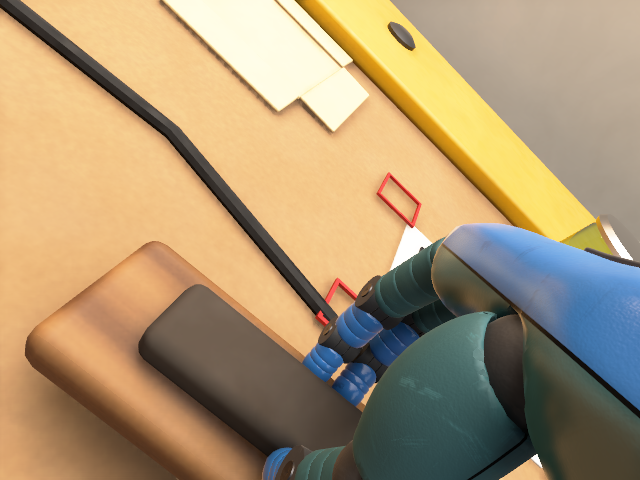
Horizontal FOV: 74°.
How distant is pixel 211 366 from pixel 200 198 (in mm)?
162

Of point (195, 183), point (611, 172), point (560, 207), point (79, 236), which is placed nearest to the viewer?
point (79, 236)

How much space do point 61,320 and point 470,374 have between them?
137 millimetres

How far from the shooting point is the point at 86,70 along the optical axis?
28.1cm

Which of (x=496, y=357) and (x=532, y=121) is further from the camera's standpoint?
(x=532, y=121)

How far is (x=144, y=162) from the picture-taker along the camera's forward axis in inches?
10.85

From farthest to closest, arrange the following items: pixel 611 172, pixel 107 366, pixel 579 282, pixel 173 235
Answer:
pixel 611 172 → pixel 173 235 → pixel 107 366 → pixel 579 282

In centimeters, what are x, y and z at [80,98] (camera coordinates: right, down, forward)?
(-15.3, -9.0, 27.2)

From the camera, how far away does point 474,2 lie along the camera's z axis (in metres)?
1.078

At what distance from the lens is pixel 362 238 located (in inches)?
15.05

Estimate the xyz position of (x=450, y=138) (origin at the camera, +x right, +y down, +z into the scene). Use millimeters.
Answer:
(188, -146, 613)

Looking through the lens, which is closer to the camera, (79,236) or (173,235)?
(79,236)

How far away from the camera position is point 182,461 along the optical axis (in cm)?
14.6

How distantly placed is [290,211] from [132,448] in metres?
0.200

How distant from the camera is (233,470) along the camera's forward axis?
15.0 cm

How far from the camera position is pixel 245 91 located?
394 millimetres

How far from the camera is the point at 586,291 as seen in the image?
7.0 cm

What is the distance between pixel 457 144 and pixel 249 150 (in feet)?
1.225

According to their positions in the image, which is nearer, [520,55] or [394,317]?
[394,317]

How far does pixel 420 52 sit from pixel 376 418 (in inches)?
30.49

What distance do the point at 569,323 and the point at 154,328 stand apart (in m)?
0.128

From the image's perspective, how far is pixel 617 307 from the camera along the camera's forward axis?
0.208 feet

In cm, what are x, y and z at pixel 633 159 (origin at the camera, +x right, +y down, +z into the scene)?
(83.8, -21.5, 113.9)
